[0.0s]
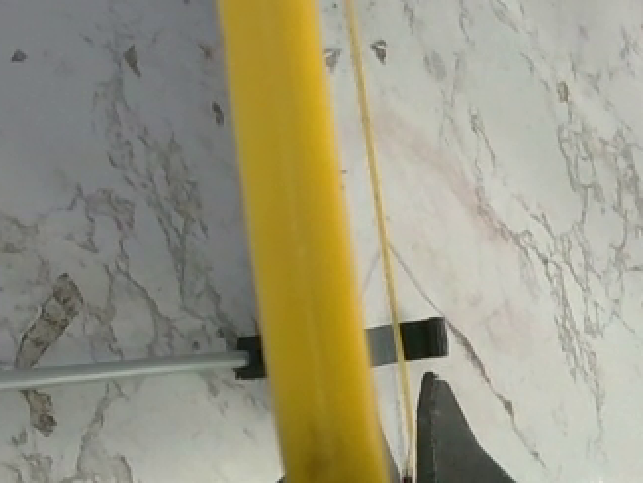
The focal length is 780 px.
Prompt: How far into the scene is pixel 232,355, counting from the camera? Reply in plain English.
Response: 234 millimetres from the camera.

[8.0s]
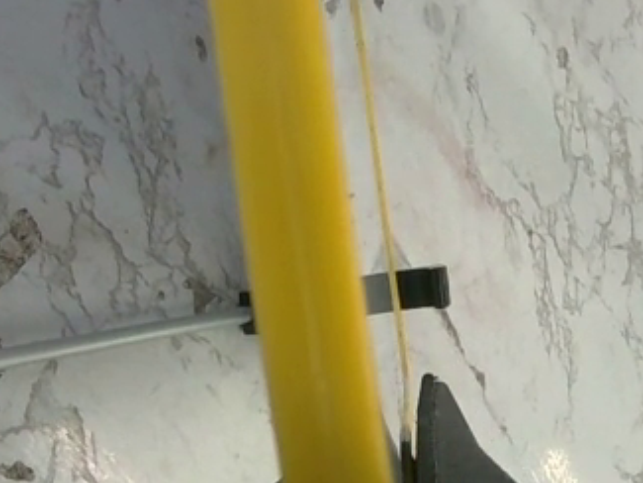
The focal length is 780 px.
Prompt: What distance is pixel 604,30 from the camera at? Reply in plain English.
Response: About 412 millimetres from the camera.

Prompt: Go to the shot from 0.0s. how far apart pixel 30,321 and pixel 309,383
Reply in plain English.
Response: About 162 millimetres, straight-line.

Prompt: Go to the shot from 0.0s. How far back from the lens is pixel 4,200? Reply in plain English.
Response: Roughly 208 millimetres.

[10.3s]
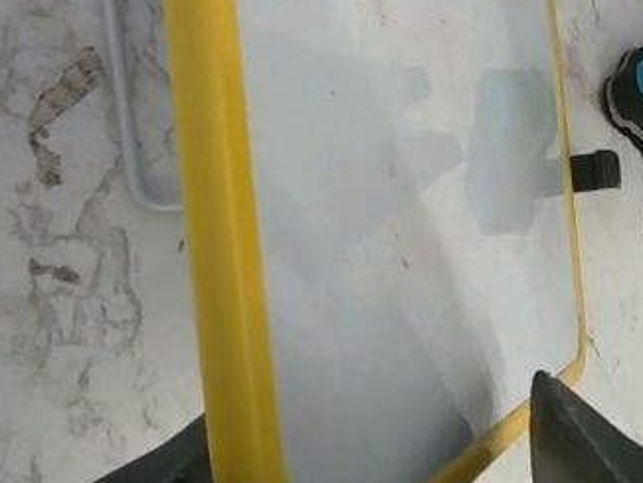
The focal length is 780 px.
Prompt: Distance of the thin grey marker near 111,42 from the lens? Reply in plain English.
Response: Somewhere near 227 millimetres.

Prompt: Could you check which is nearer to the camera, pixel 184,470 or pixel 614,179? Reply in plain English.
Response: Looks like pixel 184,470.

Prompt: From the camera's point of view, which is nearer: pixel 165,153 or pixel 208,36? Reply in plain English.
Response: Pixel 208,36 is nearer.

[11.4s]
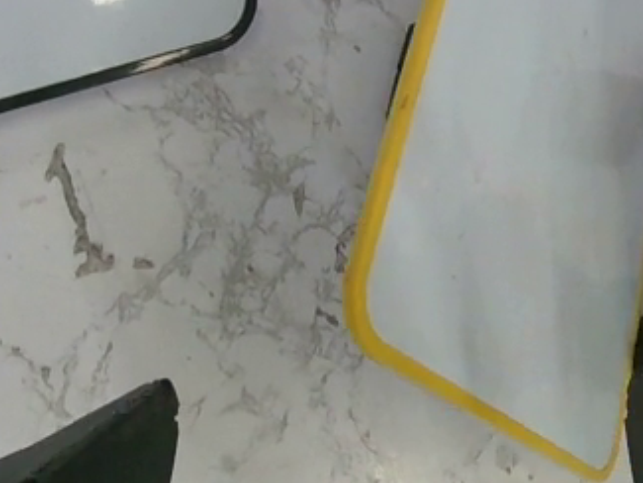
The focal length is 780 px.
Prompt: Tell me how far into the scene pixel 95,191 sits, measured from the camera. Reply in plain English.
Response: It's about 369 millimetres away.

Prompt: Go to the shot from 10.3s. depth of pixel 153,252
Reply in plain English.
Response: About 227 millimetres.

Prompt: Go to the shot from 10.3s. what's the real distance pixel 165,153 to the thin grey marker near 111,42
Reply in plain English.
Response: The distance is about 33 millimetres.

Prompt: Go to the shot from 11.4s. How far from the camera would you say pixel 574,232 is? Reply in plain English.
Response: The depth is 334 millimetres.

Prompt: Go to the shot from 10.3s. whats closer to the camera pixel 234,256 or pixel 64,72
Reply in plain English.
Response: It looks like pixel 234,256 is nearer.

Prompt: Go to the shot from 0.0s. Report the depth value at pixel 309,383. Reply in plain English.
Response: Roughly 60 millimetres from the viewpoint.

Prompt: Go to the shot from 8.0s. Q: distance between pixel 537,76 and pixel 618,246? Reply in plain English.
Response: It comes to 101 millimetres.

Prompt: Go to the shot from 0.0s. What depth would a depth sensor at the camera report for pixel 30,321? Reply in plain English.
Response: It's about 204 millimetres away.

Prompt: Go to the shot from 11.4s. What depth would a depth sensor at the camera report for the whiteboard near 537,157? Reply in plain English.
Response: That's 307 millimetres.

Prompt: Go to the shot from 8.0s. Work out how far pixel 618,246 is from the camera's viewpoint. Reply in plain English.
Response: It's 393 millimetres away.

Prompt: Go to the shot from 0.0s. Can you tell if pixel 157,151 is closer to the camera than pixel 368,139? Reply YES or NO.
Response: YES

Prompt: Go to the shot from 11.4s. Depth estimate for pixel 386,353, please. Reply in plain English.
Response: It's 234 millimetres away.

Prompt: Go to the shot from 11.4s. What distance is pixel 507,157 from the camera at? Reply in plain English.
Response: Maybe 290 millimetres.

